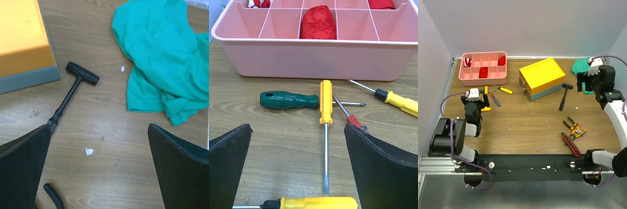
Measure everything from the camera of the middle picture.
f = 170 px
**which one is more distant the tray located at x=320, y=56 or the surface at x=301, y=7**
The surface at x=301, y=7

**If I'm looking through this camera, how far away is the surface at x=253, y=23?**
32.4 cm

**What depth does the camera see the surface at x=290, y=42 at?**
22.5 cm

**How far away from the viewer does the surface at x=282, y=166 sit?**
21.2 cm

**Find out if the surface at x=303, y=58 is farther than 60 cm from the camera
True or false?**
False

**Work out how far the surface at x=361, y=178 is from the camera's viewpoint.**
11.1 cm

